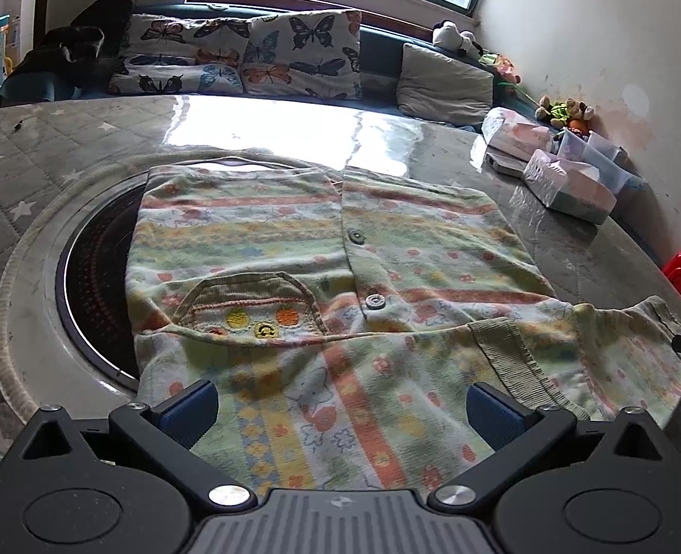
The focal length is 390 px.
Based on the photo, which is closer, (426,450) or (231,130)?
(426,450)

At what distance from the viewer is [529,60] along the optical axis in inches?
81.21

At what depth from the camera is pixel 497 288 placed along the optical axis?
11.05 inches

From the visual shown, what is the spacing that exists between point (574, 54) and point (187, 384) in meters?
2.54

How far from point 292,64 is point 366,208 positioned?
163.1 cm

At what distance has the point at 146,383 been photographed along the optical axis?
0.15m

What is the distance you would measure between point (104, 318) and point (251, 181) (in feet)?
0.59

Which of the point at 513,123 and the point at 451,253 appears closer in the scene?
the point at 451,253

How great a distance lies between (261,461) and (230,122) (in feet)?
1.28

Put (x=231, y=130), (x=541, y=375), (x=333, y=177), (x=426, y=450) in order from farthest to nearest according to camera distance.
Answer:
(x=231, y=130) > (x=333, y=177) > (x=541, y=375) > (x=426, y=450)

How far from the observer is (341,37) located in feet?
5.39

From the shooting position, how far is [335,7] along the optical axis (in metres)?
1.97

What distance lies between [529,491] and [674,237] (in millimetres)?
1962

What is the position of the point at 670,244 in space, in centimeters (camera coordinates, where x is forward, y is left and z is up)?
(130.7, -153.7, 16.9)

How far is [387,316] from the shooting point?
22.8cm

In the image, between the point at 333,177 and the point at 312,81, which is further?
the point at 312,81

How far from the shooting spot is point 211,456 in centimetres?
14.2

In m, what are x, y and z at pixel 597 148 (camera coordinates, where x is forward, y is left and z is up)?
(1.471, -1.221, 0.624)

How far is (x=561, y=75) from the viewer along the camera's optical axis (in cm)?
183.6

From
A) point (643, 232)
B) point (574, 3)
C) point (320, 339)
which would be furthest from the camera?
point (574, 3)

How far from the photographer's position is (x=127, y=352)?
0.18 m

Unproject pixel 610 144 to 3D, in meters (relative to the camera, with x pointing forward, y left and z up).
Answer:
(1.407, -1.257, 0.633)

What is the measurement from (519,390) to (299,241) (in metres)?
0.18
